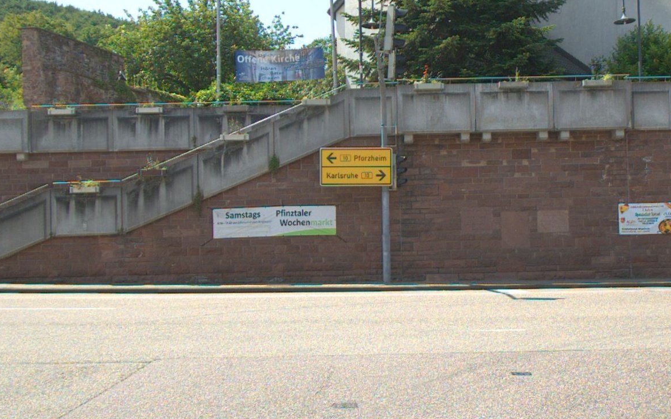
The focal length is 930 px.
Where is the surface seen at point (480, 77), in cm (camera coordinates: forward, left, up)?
(3082, -484, 425)

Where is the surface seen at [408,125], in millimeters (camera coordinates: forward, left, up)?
(25768, -2030, 2226)

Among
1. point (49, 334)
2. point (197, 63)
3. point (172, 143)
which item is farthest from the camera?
point (197, 63)

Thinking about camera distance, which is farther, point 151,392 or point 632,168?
point 632,168

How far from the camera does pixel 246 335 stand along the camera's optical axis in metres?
12.6

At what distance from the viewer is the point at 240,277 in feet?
87.7

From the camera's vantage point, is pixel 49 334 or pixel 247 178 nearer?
pixel 49 334

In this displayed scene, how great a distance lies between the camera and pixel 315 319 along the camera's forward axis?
14223 mm

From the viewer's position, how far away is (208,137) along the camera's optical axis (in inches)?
1161

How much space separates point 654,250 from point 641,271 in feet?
2.30

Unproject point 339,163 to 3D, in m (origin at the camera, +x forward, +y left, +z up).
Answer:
(25.82, -0.10, 1.21)

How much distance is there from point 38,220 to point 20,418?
20.5 m

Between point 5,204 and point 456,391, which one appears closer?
point 456,391

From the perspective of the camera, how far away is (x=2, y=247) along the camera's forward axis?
1068 inches

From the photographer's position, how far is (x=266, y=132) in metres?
26.6

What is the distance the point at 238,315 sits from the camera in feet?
50.0

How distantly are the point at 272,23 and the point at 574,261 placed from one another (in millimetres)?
26478

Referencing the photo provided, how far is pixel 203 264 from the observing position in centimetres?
2685

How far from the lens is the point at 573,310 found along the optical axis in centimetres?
1470

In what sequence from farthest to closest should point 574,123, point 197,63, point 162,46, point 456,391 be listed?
point 197,63
point 162,46
point 574,123
point 456,391

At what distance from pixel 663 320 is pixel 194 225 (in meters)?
16.3

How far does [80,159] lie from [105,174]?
0.91 meters

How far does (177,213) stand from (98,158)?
4535 mm
